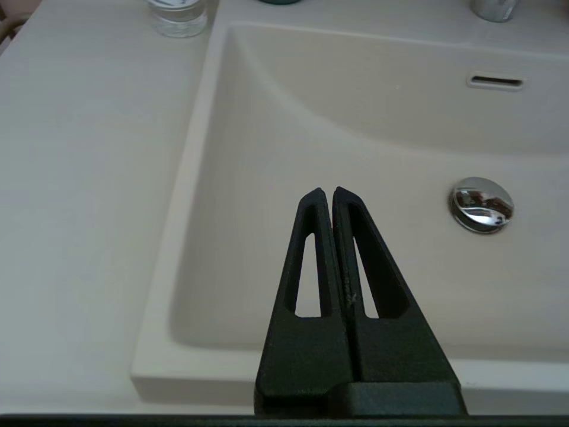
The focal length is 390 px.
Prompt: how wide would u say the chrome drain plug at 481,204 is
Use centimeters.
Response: 7 cm

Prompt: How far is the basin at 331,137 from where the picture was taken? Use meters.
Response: 0.45 m

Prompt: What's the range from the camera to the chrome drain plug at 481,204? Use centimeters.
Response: 42 cm

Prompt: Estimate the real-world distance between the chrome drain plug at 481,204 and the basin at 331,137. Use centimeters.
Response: 18 cm

